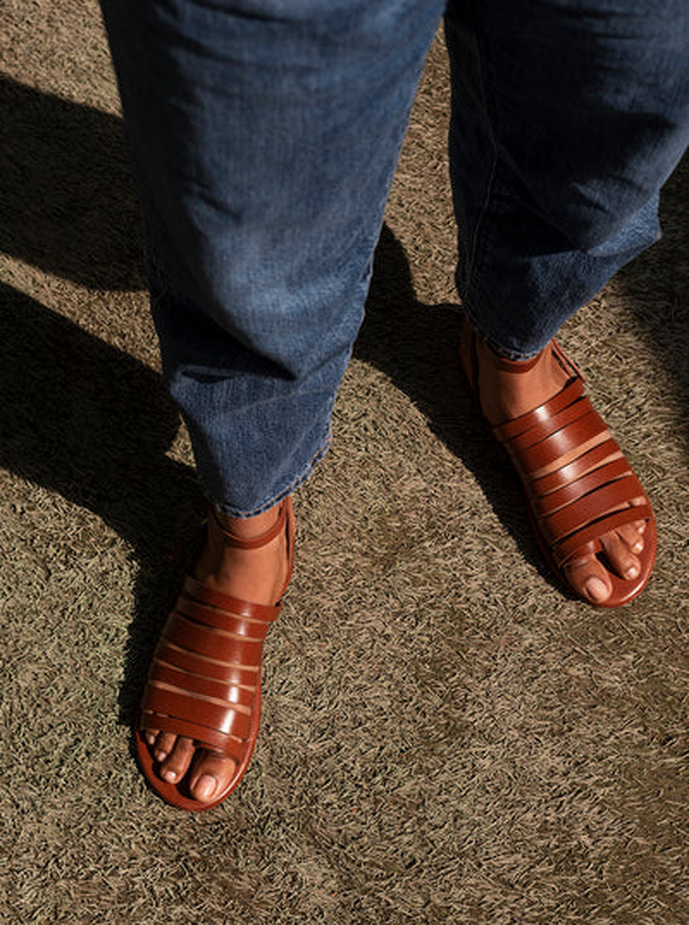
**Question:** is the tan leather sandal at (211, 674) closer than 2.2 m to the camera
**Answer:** yes

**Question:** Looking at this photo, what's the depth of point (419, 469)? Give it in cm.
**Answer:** 107.6

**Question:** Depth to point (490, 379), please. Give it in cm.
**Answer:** 103.0

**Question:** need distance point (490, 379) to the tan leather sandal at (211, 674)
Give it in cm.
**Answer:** 30.6

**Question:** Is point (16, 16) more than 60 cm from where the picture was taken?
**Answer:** yes

